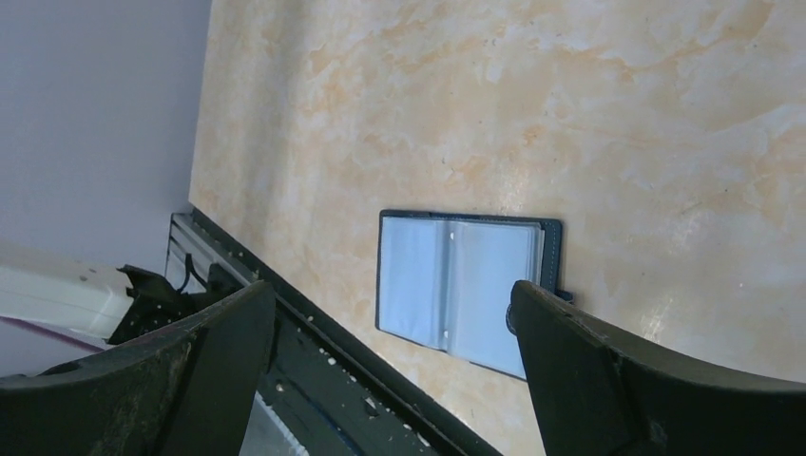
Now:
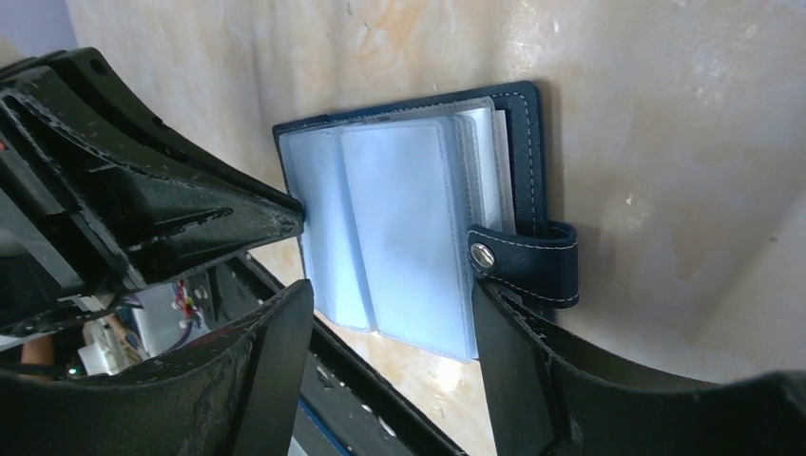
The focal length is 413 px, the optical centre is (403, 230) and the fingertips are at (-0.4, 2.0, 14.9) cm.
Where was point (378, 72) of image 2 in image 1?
[456, 193]
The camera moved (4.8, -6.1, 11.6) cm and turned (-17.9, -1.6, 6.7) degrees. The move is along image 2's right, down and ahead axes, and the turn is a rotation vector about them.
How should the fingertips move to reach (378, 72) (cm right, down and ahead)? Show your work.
Same point in image 1: (456, 193)
Lens distortion: small
With the camera's turn undone = (456, 193) rotated by (17.9, 1.6, -6.7) degrees = (460, 47)
Disparity in x = 460 − 378 = 82 px
Pixels from centre = 460 − 403 = 57 px
Depth = (focal length × move right − pixels from centre × move ahead) ÷ disparity = (413 × 4.8 − 57 × 11.6) ÷ 82 = (1982.4 − 661.2) ÷ 82 = 1321.2 ÷ 82 = 16.1 cm
Right of the camera = (x − centre x) × depth ÷ focal length = (378 − 403) × 16.1 ÷ 413 = -1.0 cm
Down from the camera = (y − centre y) × depth ÷ focal length = (72 − 230) × 16.1 ÷ 413 = -6.2 cm
From the fingertips = (right, down, depth) − fingertips = (-1.0, -6.2, 16.1) − (-0.4, 2.0, 14.9) = (-0.6, -8.2, 1.2) cm
Would closing now pinch that exact spot? no
